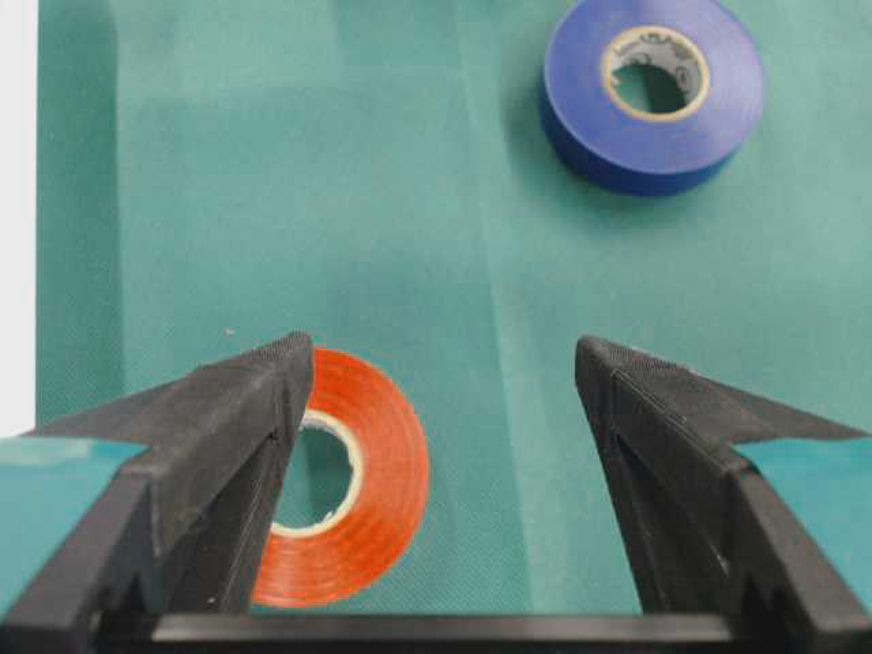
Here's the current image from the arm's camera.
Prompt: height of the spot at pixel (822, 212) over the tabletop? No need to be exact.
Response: 0 mm.

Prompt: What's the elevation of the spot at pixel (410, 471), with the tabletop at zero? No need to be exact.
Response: 17 mm.

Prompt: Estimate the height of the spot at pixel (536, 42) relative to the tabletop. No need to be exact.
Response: 0 mm.

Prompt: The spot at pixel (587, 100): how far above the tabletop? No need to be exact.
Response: 17 mm.

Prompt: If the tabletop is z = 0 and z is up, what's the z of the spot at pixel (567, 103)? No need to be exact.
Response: 17 mm.

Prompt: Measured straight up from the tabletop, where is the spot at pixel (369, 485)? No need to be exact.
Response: 18 mm.

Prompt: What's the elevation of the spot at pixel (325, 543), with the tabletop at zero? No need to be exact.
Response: 18 mm.

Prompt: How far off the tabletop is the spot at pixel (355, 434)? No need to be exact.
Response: 18 mm.

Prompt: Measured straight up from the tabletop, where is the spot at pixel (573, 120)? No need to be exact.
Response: 17 mm.

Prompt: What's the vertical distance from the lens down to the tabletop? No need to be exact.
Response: 270 mm.

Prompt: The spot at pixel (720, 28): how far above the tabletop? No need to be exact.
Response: 17 mm.

